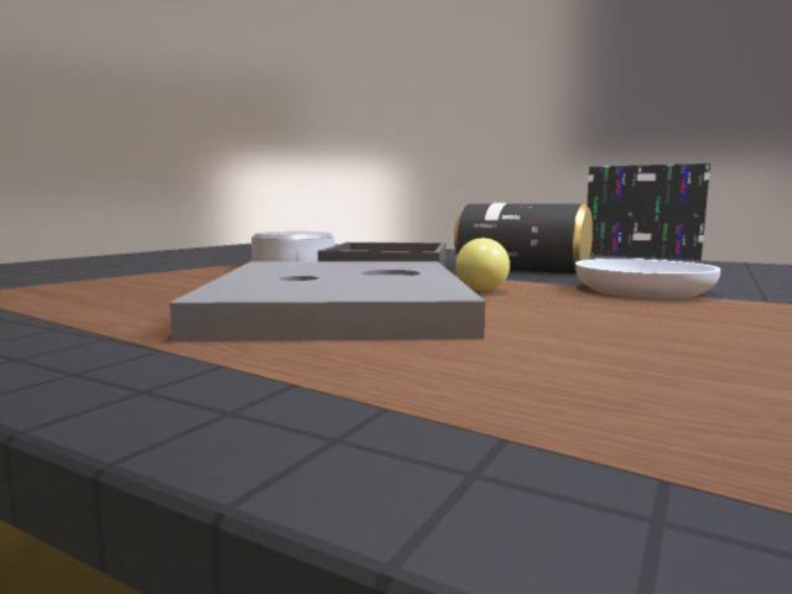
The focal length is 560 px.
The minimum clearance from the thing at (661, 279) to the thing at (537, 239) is 0.035 m.
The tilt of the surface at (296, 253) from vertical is 0 degrees.
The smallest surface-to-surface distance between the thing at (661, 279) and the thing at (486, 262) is 0.054 m.
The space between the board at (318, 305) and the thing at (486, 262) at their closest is 0.009 m.
